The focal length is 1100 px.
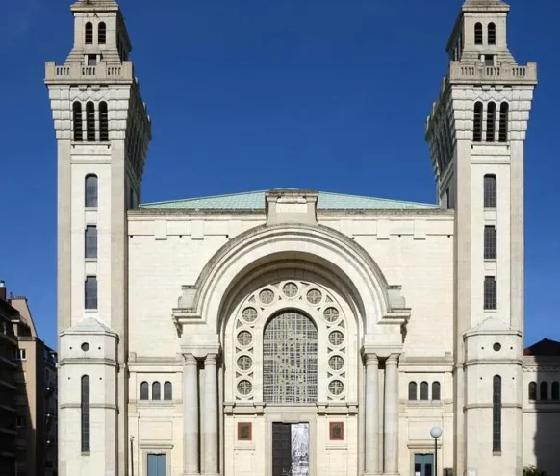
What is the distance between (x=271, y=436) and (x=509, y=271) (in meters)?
15.5

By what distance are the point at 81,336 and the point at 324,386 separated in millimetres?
13401

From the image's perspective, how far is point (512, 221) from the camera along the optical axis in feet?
190

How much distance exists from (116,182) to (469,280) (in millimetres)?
19268

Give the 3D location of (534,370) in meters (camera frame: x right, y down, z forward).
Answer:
(13.50, 7.04, 58.22)

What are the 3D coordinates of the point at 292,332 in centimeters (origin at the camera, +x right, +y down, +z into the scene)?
(66, 519, 6044)

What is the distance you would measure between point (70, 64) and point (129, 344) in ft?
50.2

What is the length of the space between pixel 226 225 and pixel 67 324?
9.92 m

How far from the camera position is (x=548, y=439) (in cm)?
5785

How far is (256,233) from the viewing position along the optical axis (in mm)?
57934

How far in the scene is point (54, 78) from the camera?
191ft

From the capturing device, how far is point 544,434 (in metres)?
57.8

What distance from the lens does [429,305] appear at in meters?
58.8

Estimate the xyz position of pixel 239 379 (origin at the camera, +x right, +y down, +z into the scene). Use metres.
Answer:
(-2.23, 7.70, 59.91)

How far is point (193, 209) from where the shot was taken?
195 ft

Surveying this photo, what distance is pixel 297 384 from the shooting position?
5992 centimetres

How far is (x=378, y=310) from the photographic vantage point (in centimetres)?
5755

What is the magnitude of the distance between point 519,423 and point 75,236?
24877 millimetres
